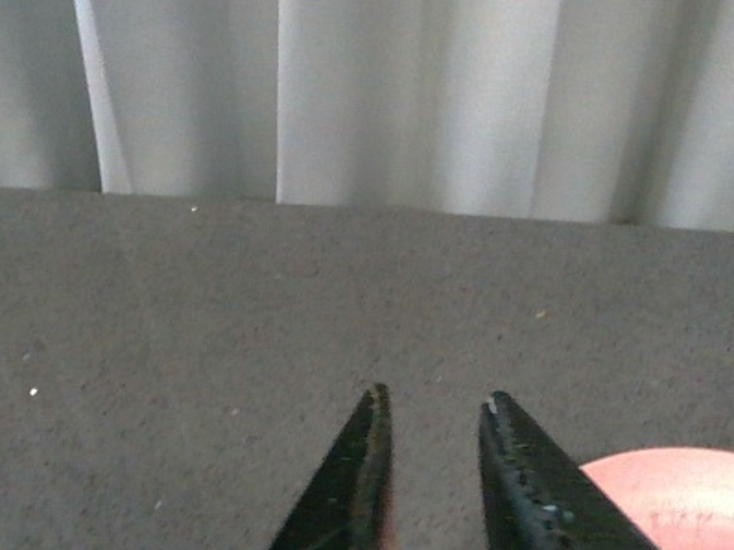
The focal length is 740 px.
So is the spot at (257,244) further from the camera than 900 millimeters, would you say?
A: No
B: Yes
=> A
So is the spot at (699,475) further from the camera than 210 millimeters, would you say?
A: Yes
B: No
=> A
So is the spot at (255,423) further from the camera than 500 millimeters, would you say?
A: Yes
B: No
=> B
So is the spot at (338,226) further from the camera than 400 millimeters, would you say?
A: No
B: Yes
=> B
